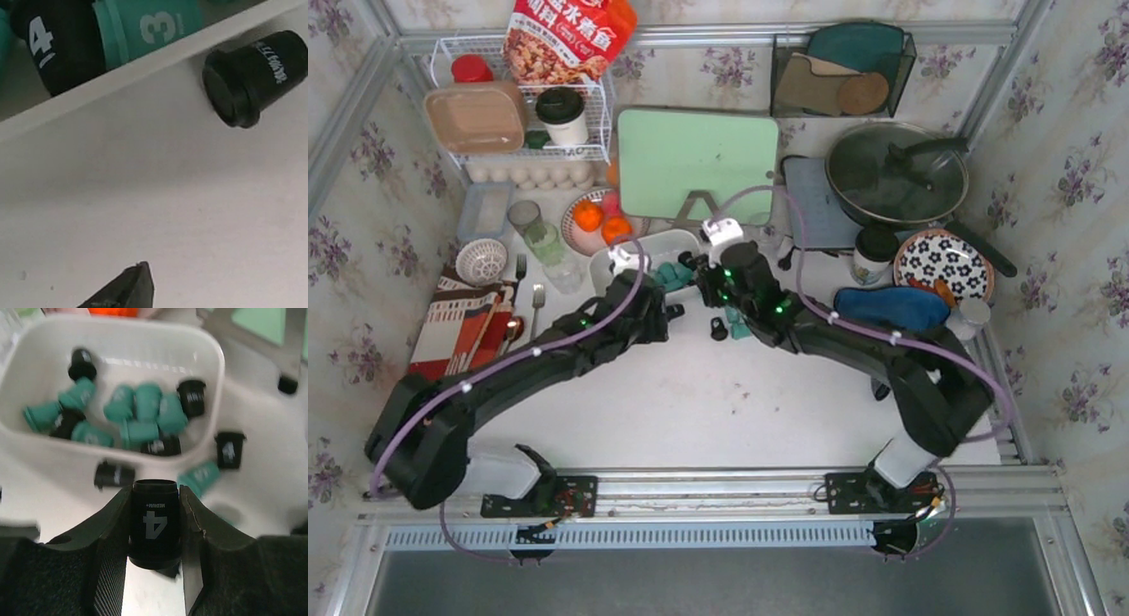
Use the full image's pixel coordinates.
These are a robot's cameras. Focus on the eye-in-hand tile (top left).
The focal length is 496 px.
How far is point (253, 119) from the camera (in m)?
0.21
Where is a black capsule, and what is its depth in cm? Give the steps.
Pixel: (257, 77)
Endpoints: (249, 44), (267, 107)
Span in the image = √((267 - 249)² + (107 - 44)²) = 66 px
Physical span ≈ 2.8 cm
Depth = focal length · physical span / span in the image = 496 · 2.8 / 66 = 21.0 cm
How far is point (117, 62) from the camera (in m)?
0.20
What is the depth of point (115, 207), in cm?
23.4
